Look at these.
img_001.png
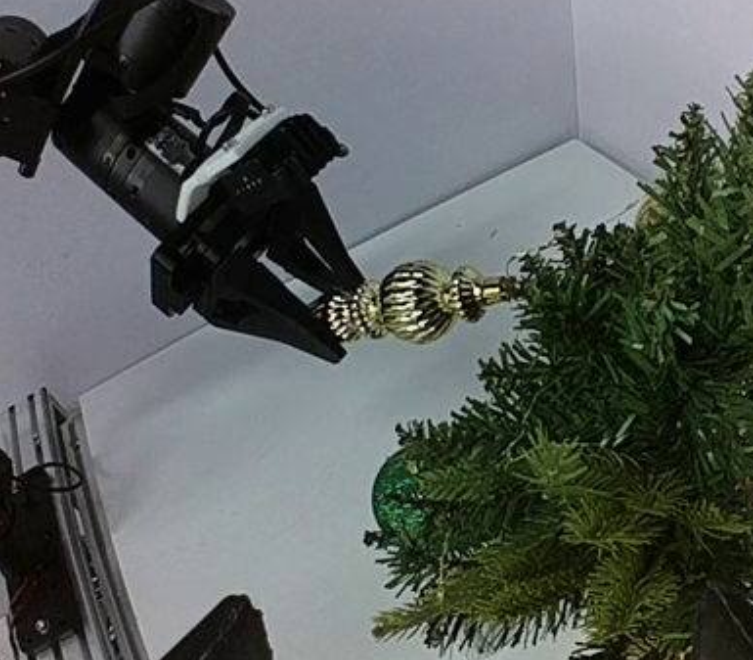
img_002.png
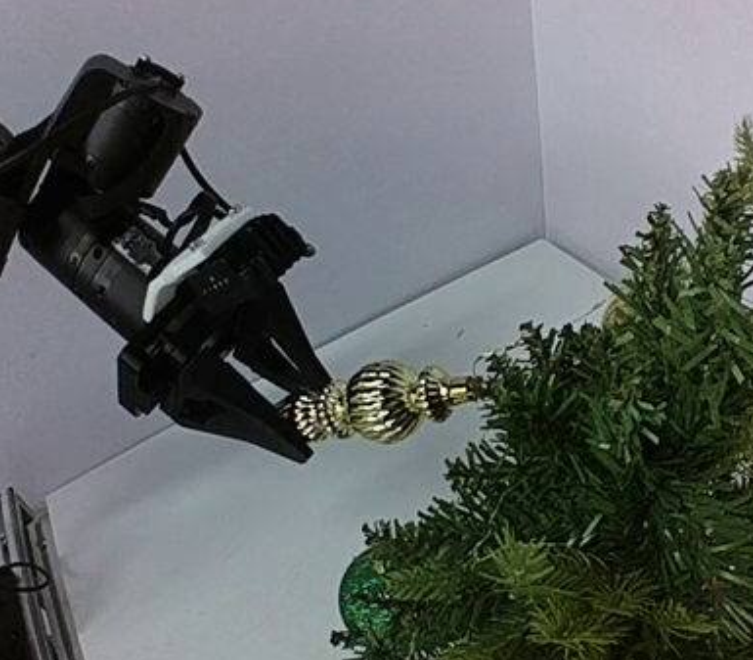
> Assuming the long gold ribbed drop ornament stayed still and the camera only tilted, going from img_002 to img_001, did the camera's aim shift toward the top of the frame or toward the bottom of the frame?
toward the bottom of the frame
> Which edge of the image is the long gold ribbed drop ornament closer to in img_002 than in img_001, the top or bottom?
bottom
